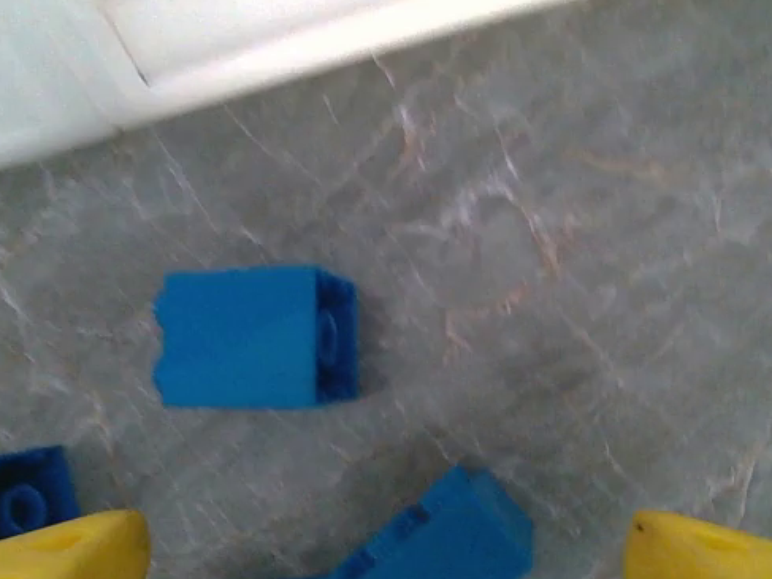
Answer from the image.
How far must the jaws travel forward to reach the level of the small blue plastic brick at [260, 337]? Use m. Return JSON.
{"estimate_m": 0.05}
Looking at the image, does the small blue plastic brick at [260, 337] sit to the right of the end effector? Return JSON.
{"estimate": false}
